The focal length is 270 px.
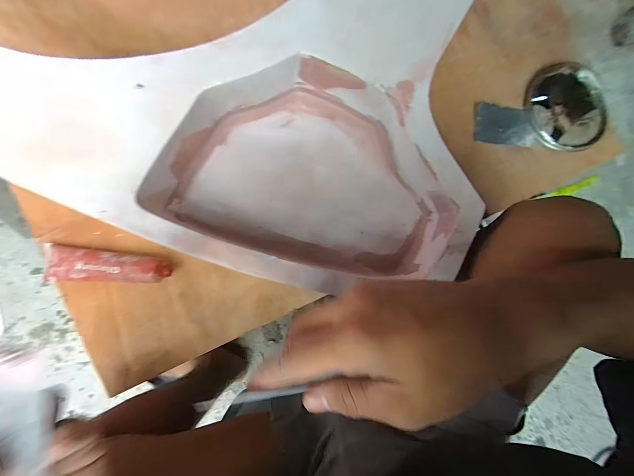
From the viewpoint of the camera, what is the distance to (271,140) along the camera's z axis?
0.360 m

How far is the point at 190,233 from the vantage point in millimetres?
283

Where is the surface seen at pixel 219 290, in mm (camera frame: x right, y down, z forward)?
(-150, 80, 409)

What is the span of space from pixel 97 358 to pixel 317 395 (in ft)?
1.260

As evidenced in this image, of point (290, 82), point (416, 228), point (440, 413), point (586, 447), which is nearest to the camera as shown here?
point (440, 413)

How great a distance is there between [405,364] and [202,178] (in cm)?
33.0

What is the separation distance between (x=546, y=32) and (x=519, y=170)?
10.10 inches

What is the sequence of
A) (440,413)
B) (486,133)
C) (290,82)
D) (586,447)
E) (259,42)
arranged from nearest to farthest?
(440,413) → (259,42) → (290,82) → (486,133) → (586,447)

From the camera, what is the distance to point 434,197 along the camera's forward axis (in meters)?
0.339

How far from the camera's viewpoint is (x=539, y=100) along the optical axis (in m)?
0.461

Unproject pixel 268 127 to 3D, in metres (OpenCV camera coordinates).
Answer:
(-0.066, -0.149, 0.360)

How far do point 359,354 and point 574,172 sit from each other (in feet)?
1.960

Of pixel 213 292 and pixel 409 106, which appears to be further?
pixel 213 292

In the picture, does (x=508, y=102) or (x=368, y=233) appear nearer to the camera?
(x=368, y=233)

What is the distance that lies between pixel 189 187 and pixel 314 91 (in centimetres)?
21.3

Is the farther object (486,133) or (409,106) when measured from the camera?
(486,133)

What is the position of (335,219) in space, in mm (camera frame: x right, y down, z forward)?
(25, -26, 376)

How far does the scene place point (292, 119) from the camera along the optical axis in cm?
37.1

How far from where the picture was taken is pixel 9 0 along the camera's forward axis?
0.384 meters

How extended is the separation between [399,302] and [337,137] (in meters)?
0.291

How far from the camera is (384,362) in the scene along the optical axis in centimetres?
13.5

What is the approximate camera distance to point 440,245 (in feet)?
1.065

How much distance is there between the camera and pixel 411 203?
0.388m
